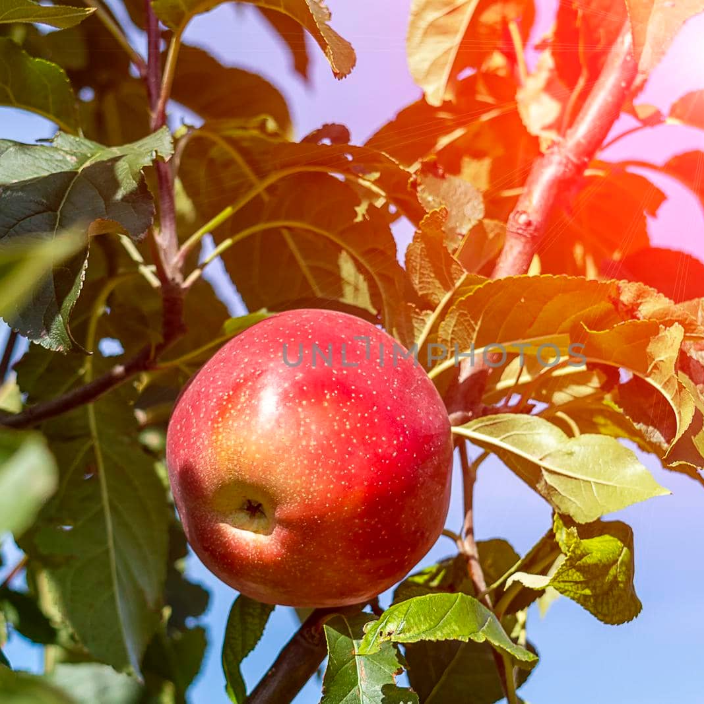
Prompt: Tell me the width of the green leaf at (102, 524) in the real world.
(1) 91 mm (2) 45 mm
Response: (2) 45 mm

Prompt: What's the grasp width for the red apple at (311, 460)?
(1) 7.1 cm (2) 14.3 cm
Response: (1) 7.1 cm

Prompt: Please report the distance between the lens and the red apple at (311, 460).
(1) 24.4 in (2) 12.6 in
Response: (2) 12.6 in

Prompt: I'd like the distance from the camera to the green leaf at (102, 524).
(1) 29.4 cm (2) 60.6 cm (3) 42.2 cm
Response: (3) 42.2 cm

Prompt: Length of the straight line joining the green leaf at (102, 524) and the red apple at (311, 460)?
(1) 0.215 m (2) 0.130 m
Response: (2) 0.130 m

